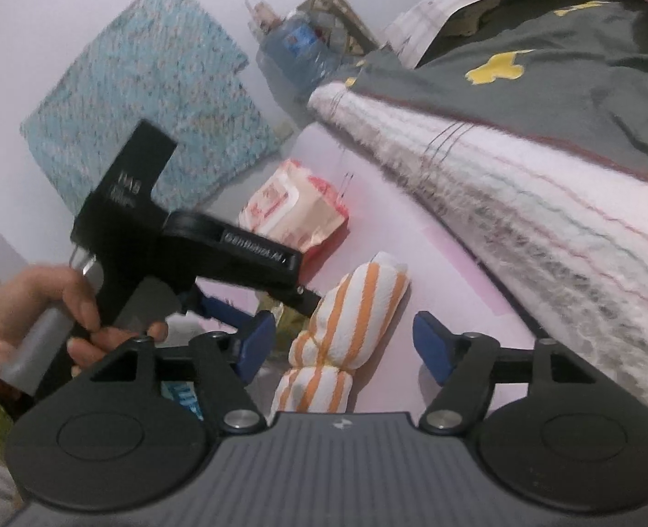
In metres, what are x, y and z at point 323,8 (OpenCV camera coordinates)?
(-0.020, -1.324, 1.436)

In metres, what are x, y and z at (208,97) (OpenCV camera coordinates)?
(-0.616, -0.854, 1.572)

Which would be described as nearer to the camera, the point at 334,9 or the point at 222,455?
the point at 222,455

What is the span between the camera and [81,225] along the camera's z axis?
17.5cm

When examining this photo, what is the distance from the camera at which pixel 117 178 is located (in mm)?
173

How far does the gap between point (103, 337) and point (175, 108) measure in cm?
175.4

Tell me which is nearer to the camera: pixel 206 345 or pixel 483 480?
pixel 483 480

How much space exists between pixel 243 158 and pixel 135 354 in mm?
1818

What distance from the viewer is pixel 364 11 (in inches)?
59.15

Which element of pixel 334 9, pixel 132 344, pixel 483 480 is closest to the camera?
pixel 483 480

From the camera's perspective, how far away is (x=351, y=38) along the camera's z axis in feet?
4.977

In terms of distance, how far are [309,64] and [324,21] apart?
268 mm

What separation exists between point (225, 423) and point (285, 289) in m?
0.172

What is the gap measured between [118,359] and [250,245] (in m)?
0.132

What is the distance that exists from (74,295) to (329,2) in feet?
6.168

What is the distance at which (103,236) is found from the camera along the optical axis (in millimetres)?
182

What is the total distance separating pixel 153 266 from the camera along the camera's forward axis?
0.209 m

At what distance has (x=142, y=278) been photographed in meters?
0.211

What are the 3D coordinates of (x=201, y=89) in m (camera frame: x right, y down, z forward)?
(-0.650, -0.897, 1.545)

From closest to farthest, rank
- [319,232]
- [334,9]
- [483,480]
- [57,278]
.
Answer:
[483,480] < [57,278] < [319,232] < [334,9]

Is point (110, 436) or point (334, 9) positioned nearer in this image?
point (110, 436)

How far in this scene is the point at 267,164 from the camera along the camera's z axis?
5.930ft

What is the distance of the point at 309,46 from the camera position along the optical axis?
4.683ft
